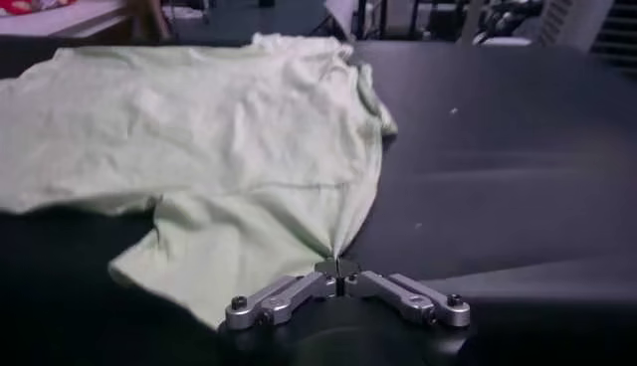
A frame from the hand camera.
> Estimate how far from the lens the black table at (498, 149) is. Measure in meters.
approx. 0.355 meters
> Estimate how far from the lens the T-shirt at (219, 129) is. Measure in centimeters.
approx. 38.3 centimeters
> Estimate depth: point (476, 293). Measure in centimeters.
approx. 21.6 centimeters
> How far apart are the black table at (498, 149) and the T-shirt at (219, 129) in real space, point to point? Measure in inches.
approx. 12.4 inches
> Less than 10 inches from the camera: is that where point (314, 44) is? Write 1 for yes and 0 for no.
0
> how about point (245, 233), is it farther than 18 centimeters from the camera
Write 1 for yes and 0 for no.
1
